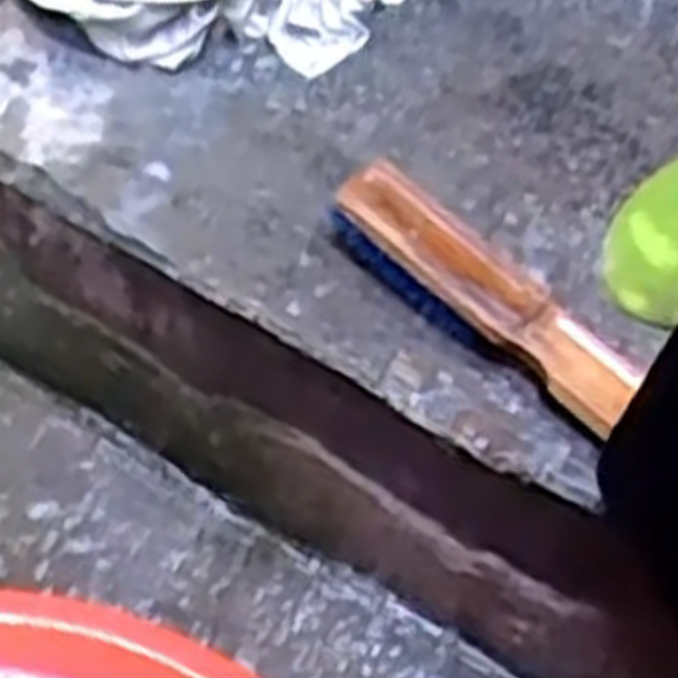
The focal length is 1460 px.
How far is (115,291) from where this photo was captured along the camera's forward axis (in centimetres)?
74.8

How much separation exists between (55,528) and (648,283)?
333 mm

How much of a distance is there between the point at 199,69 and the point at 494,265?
22.1 centimetres

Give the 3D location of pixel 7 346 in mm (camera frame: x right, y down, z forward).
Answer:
(-189, 4, 823)

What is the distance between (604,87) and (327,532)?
0.293 meters

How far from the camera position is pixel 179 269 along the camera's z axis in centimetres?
71.8

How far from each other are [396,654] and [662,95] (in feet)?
1.118

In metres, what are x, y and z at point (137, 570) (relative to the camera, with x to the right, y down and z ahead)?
(-0.107, 0.123, 0.772)

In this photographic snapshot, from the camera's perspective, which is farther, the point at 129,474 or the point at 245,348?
the point at 129,474

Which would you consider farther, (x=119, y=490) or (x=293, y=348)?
(x=119, y=490)

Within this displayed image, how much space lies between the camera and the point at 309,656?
0.751 metres

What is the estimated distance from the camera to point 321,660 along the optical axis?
0.751 metres

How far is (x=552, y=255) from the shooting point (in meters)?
0.748

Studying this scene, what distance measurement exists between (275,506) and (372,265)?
14.7cm

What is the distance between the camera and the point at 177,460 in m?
0.797

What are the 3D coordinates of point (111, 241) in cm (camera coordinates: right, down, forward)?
(-11.5, -4.9, 73.0)

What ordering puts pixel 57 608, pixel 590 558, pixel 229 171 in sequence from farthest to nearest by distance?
pixel 229 171 > pixel 590 558 > pixel 57 608

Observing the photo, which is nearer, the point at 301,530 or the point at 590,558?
the point at 590,558

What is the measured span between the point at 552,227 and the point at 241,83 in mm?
189

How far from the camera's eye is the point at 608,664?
716 millimetres

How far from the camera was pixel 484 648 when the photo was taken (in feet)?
2.467

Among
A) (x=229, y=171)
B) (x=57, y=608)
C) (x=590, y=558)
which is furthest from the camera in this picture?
(x=229, y=171)

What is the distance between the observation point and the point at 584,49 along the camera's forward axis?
850mm
